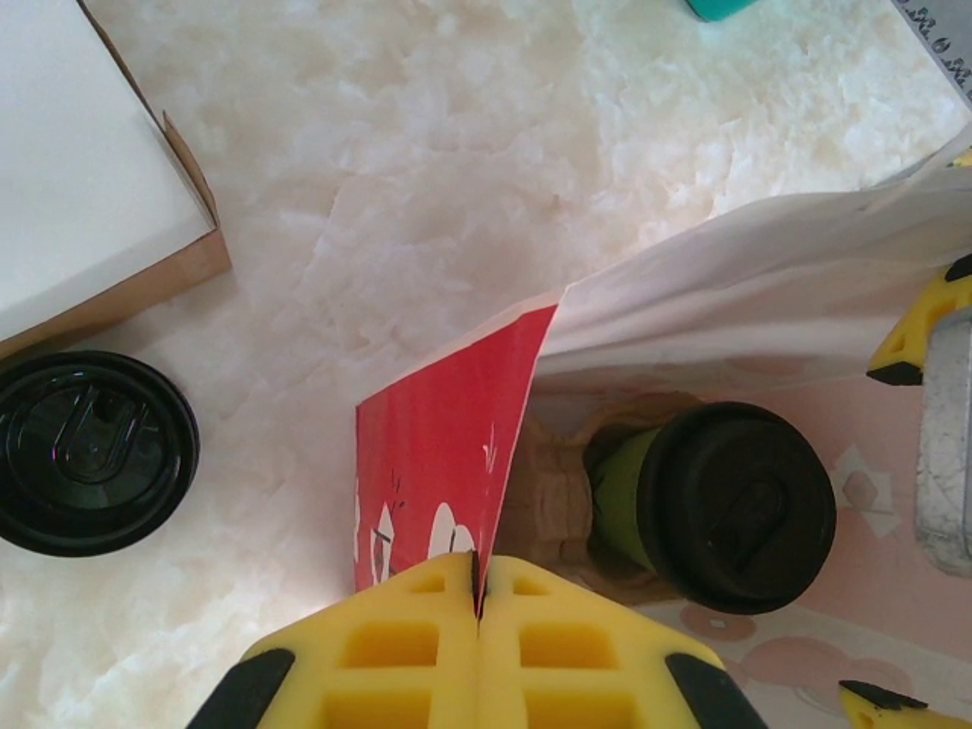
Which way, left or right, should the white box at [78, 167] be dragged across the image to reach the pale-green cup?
Right
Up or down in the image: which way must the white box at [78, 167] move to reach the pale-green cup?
Down
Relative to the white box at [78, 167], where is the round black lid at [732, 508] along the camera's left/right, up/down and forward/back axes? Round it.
Right by 28 cm; down by 14 cm; back by 2 cm
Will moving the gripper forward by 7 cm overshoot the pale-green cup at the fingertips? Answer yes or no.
No
